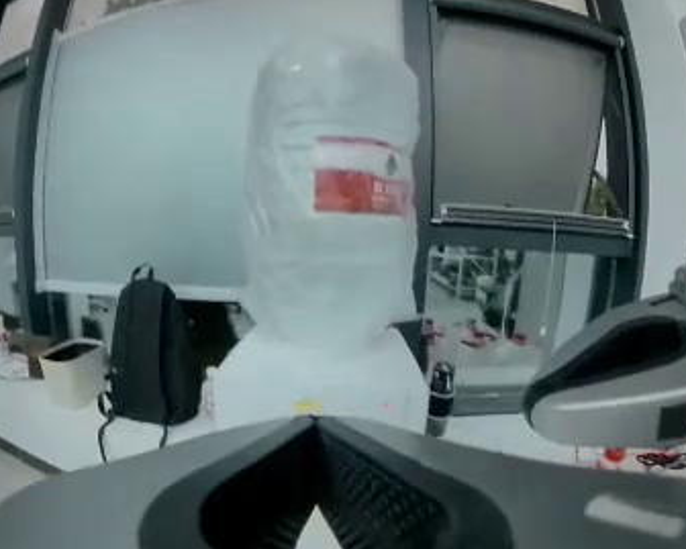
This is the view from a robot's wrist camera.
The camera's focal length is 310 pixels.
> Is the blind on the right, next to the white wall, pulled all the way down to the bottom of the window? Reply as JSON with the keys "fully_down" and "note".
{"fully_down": false, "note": "The blind on the right stops partway, and the glass below it is uncovered."}
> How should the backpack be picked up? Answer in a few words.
By the loop at its top.
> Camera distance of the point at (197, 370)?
95.5 centimeters, roughly.
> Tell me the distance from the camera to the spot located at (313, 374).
Estimated at 40.3 centimeters.
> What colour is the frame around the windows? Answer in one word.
Grey
